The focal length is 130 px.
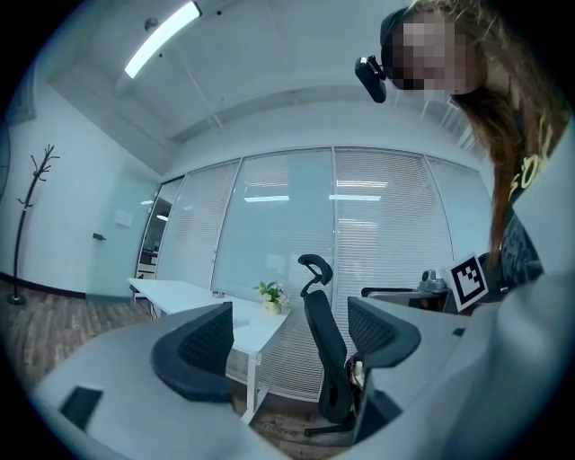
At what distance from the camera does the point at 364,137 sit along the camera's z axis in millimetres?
1220

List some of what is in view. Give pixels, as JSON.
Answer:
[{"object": "black office chair", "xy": [323, 360]}]

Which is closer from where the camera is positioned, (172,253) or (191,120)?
(172,253)

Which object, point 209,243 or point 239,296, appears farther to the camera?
point 209,243

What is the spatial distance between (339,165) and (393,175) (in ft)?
1.75

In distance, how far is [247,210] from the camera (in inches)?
49.85

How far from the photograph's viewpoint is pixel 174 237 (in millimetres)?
1414

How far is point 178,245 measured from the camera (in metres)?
1.36

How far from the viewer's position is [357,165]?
1160 mm

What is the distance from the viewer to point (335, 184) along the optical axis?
1.13 m

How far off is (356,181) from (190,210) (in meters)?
1.91

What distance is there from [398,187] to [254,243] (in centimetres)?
139.7

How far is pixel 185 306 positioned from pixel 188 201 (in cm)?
150.4

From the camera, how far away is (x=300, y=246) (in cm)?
104.0

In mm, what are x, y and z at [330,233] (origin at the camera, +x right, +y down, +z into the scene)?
(314, 21, 1018)

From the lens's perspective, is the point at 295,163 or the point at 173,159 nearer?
the point at 295,163

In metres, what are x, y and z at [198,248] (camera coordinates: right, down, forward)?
(-0.969, 0.192, 1.273)

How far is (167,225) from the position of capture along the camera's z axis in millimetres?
1525
